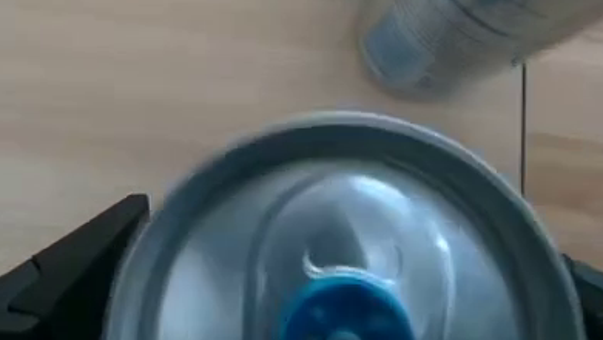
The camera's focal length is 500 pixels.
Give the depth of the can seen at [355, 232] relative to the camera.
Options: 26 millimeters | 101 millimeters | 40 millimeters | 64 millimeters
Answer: 64 millimeters
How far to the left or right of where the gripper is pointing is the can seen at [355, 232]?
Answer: Right: 3 millimeters.
